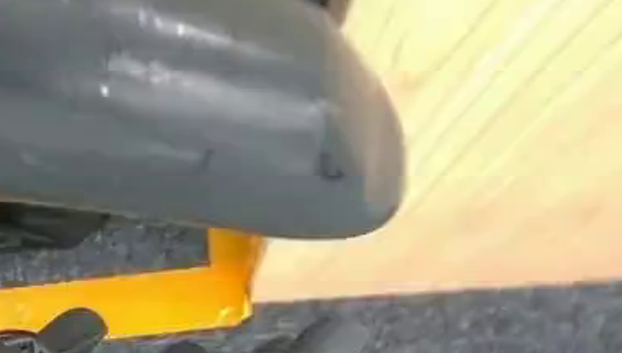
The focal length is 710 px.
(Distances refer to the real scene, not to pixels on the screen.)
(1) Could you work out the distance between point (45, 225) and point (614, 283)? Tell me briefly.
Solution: Around 58.4 cm.
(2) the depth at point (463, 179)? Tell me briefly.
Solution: The depth is 37.3 cm.
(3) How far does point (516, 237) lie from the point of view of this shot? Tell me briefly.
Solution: Depth: 53.0 cm.
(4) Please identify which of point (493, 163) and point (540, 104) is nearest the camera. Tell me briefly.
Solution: Point (540, 104) is closest.
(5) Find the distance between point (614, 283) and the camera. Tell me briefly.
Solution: Around 78.4 cm.
